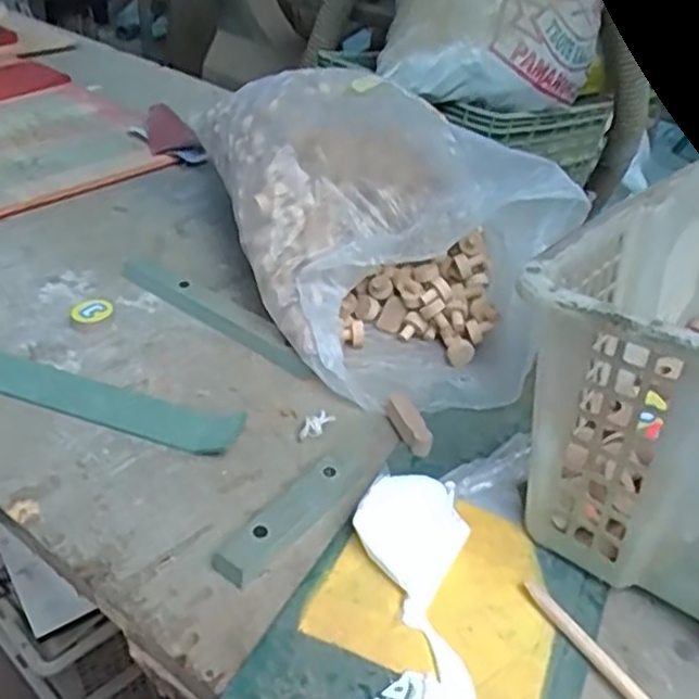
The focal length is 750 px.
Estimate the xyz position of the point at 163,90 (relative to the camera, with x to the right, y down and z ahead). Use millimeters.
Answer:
(-277, -385, 1116)

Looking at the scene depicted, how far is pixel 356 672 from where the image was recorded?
0.358 metres

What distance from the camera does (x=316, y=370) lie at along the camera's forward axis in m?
0.519

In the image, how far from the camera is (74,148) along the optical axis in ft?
2.609

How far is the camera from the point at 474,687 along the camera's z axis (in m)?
0.354

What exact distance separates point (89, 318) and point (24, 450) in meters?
0.132

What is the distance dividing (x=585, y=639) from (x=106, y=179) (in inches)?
24.29

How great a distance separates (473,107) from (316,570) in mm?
984

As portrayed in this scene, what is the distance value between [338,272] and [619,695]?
316 millimetres

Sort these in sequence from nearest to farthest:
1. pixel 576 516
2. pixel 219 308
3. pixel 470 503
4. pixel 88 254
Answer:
pixel 576 516 → pixel 470 503 → pixel 219 308 → pixel 88 254

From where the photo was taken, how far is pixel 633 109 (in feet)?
5.043

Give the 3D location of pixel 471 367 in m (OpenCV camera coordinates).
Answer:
(0.090, 0.013, 0.553)

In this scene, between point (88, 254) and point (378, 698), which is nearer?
point (378, 698)

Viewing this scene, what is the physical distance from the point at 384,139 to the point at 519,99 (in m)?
0.748

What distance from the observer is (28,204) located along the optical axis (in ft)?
2.316

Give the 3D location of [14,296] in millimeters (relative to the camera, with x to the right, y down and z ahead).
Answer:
(-258, -41, 579)

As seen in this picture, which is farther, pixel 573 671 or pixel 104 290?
pixel 104 290

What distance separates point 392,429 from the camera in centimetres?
50.3

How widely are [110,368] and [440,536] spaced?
0.849 ft

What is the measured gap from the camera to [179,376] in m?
0.525

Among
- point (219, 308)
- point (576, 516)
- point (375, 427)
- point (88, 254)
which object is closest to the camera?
point (576, 516)

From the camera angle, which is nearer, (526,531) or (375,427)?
(526,531)

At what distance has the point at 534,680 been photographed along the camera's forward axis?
0.362 m
